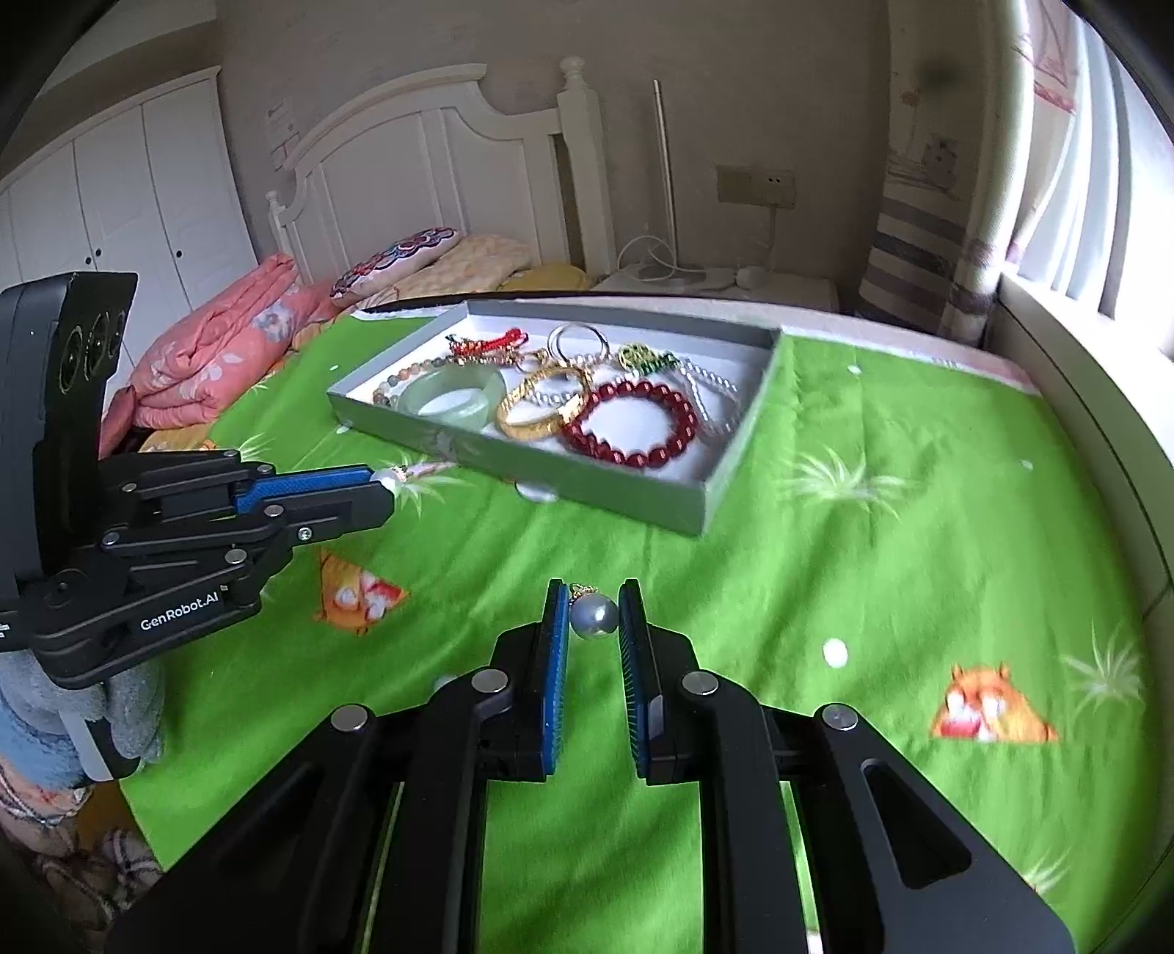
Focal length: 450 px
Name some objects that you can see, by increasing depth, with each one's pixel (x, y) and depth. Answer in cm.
- gray shallow box: [683, 497], 18.1 cm
- red bead bracelet: [684, 417], 24.3 cm
- gold bangle: [544, 427], 25.3 cm
- pale green jade bangle: [474, 414], 26.8 cm
- red string bracelet: [514, 337], 33.6 cm
- patterned pillow: [408, 256], 91.9 cm
- white wooden headboard: [407, 155], 99.5 cm

